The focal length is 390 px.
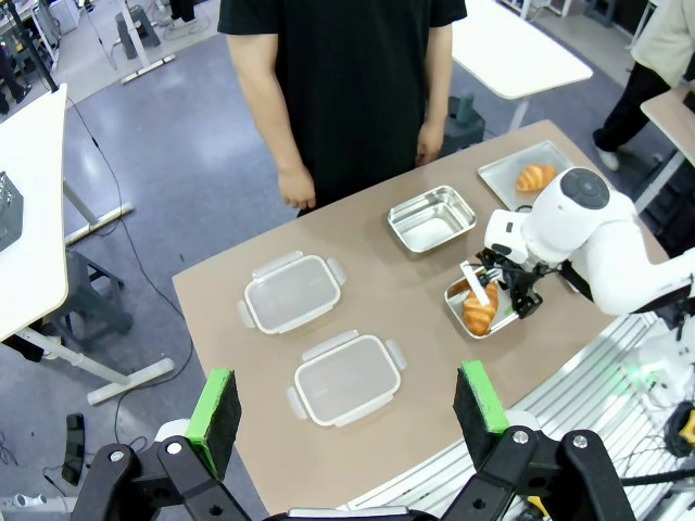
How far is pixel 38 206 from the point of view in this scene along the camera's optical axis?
3.188 feet

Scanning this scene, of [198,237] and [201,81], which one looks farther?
[201,81]

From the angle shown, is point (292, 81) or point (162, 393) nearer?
point (292, 81)

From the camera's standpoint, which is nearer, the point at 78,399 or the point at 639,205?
the point at 78,399

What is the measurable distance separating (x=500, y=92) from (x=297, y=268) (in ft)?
2.976

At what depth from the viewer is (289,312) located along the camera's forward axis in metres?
0.803

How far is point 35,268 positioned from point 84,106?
8.278 feet

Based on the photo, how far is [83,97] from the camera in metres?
2.646

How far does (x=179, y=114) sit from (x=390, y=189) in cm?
209.5

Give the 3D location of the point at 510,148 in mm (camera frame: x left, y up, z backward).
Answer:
(-471, 340, -1034)

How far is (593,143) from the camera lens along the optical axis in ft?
7.429

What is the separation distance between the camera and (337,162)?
899mm

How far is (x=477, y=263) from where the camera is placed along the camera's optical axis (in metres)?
0.857

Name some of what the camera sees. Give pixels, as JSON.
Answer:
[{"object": "filled container", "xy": [478, 307]}]

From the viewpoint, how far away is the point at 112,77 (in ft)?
8.988

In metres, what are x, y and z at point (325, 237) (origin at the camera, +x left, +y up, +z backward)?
(0.050, 0.066, -0.892)

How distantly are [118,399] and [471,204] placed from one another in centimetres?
167.2

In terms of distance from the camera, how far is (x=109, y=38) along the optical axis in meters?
3.184
